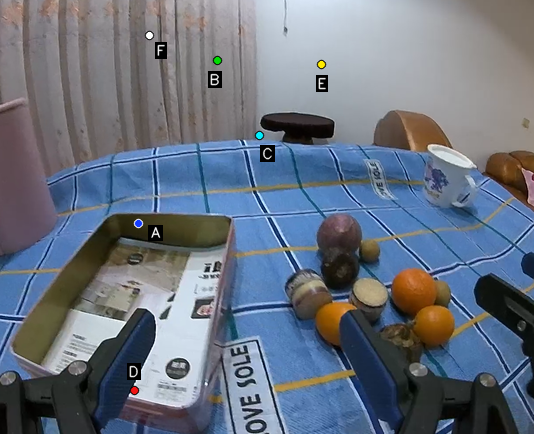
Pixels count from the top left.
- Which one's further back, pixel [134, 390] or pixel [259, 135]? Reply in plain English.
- It's pixel [259, 135].
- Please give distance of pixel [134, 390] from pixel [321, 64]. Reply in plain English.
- 2.725 metres or so.
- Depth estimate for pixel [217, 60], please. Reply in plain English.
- 1.834 metres, roughly.
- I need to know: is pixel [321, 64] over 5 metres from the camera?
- no
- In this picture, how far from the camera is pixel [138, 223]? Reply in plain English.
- Estimated at 0.281 metres.
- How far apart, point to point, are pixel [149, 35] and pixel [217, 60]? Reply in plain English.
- roughly 0.842 metres
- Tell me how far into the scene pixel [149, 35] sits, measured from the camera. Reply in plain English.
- 1.066 metres, roughly.
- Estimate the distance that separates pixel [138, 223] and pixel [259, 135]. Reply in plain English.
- About 2.519 metres.
